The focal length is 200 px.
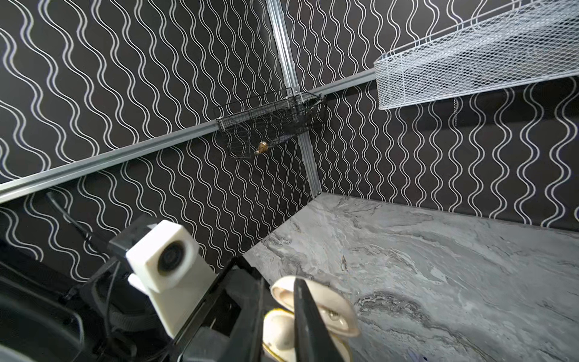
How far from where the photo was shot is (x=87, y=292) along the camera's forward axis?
21.6cm

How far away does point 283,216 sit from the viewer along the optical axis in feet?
2.78

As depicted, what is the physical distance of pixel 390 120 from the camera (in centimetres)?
62.4

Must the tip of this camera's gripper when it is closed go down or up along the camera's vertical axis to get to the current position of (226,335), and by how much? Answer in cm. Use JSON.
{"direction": "down", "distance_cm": 6.7}

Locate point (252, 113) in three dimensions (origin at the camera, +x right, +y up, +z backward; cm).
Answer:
(-9.4, 20.4, -70.9)

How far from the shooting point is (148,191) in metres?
0.54

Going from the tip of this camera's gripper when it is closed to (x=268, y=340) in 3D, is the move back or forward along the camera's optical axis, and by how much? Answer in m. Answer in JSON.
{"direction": "forward", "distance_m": 0.017}

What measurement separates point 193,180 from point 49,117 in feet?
1.04

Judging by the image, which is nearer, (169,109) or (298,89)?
(169,109)

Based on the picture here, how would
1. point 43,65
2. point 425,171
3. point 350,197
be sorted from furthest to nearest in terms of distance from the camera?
point 350,197
point 425,171
point 43,65

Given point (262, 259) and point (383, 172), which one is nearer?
point (262, 259)

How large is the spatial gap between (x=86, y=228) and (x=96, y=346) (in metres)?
0.37

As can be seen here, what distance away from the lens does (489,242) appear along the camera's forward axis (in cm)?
43.8

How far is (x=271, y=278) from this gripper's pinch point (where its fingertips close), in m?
0.48

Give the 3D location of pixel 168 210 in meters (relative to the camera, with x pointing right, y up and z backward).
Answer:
(-0.311, -0.090, -0.569)

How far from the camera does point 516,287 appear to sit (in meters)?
0.35

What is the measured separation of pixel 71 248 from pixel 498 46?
0.95 metres

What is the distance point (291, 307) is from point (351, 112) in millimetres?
700

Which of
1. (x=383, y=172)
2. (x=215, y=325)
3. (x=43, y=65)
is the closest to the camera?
(x=215, y=325)

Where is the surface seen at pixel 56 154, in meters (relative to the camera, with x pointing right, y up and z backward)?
(-0.472, 0.042, -0.427)

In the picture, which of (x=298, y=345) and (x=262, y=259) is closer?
(x=298, y=345)

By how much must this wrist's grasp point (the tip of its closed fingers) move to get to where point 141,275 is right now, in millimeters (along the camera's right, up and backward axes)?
(-84, -7, -30)

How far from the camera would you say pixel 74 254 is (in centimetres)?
45.3

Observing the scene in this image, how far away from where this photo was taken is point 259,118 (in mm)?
735

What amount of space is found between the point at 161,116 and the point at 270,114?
1.195ft

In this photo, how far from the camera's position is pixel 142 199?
529 mm

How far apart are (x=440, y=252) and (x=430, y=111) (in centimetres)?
34.0
